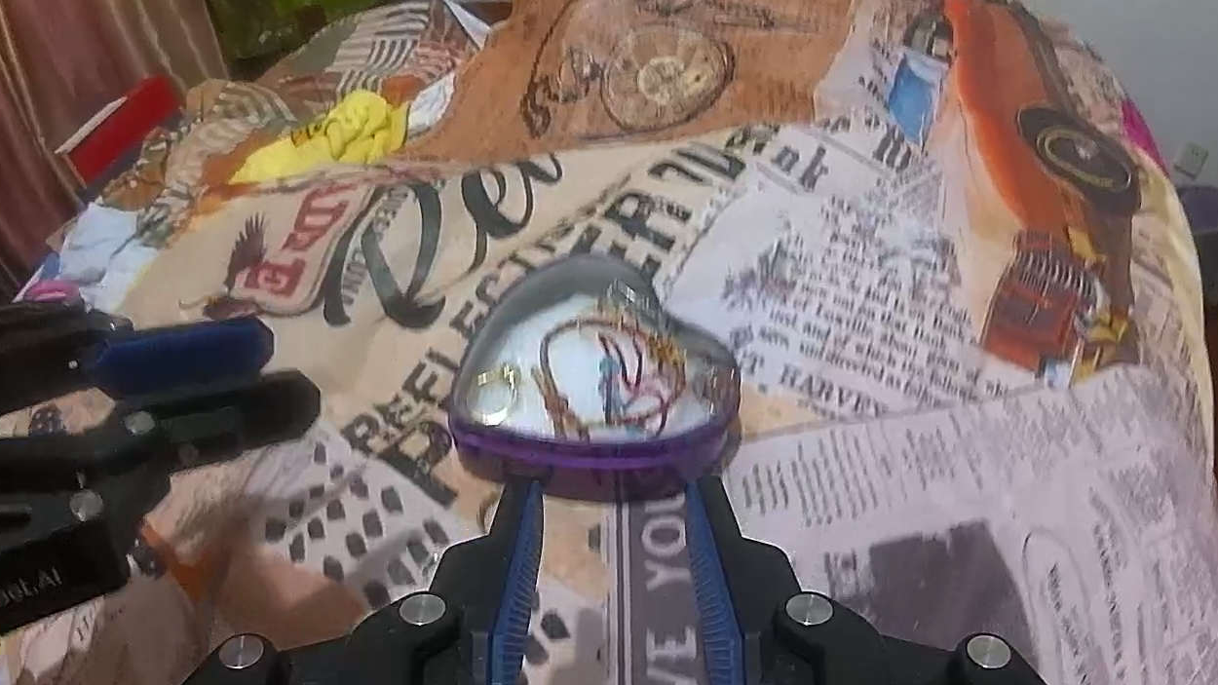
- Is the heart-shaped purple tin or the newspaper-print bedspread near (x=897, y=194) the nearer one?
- the heart-shaped purple tin
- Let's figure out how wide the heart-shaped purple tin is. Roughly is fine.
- ~10 cm
